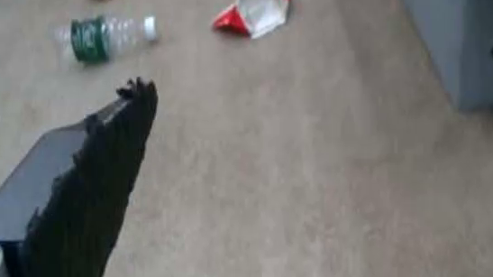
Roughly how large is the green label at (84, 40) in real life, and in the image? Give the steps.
Real size ≈ 5.7 cm
Opposite edges: (72, 42), (105, 39)
Size in the image = √((105 - 72)² + (42 - 39)²) = 33 px
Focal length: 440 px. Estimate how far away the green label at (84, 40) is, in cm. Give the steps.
Distance from the camera = focal length · real size / size in the image = 440 · 5.7 / 33 = 76.0 cm
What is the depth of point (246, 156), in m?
0.614
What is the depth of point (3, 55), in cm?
89.5
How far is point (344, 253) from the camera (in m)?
0.493
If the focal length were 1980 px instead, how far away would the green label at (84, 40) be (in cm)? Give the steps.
Distance from the camera = focal length · real size / size in the image = 1980 · 5.7 / 33 = 342.0 cm
